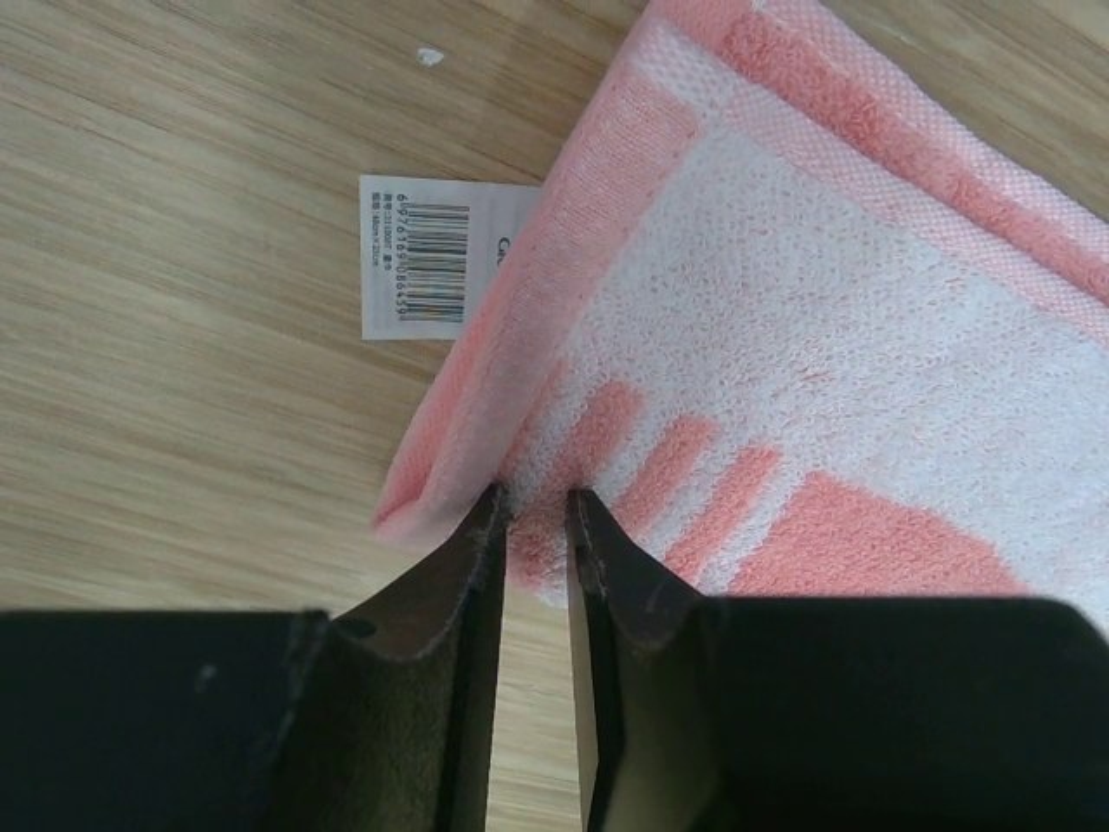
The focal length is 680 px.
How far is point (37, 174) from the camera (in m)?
0.114
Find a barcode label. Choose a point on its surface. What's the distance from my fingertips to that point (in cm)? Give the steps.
Where the fingertips would meet: pixel (540, 503), depth ~ 14.9 cm
Barcode label: pixel (434, 233), depth ~ 12.5 cm
Forward = object depth - fingertip depth = 12.5 - 14.9 = -2.4 cm
Right of the fingertips ~ -1.9 cm
Down from the fingertips ~ -5.2 cm
Straight-line distance = sqrt(forward**2 + right**2 + down**2) = sqrt((-2.4)**2 + (-1.9)**2 + (-5.2)**2) = 6.0 cm
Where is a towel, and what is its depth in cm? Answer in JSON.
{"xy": [787, 319], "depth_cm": 13.3}
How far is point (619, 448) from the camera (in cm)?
14.3
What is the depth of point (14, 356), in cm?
12.7
